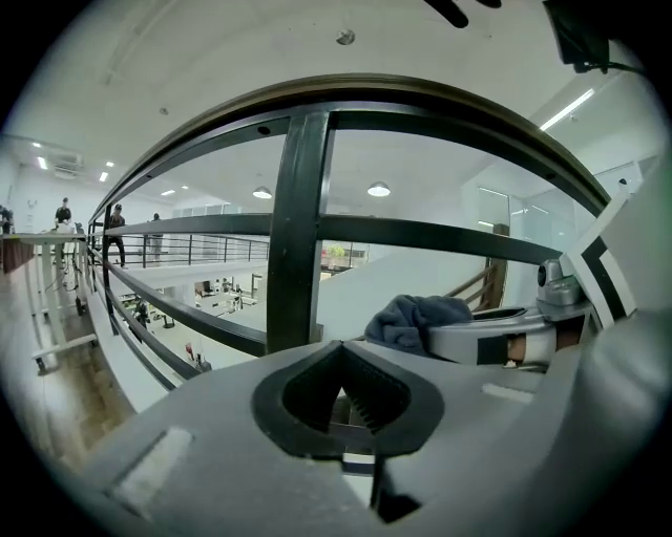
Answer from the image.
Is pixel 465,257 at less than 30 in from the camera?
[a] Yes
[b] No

b

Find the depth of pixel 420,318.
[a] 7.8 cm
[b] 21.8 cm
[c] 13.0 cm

c

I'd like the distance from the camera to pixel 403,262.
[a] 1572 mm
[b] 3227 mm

a

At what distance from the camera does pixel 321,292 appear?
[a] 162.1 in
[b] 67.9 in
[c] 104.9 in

b

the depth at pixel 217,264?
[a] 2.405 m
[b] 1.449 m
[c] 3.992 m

c

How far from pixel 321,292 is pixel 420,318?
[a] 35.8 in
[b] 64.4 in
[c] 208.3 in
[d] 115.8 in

b

